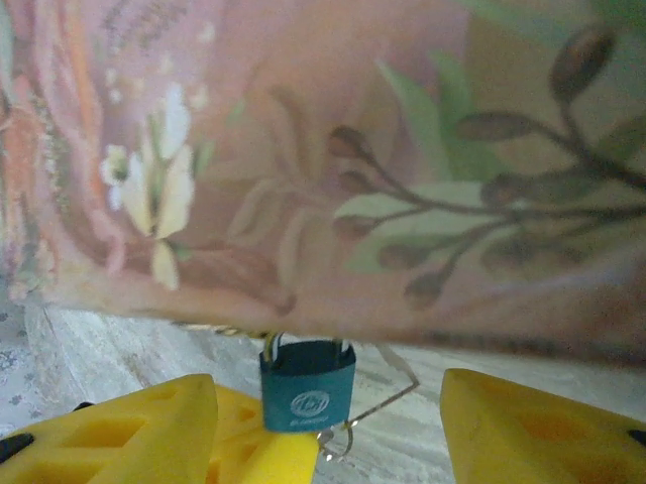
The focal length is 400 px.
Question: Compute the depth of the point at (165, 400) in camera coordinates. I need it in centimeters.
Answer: 7.7 cm

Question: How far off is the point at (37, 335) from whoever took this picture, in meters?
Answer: 0.470 m

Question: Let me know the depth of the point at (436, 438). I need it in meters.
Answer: 0.132 m

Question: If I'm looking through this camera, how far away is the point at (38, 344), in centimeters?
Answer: 47.1 cm

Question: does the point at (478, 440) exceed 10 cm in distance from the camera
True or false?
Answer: False

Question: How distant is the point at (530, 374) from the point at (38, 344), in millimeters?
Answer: 547 mm

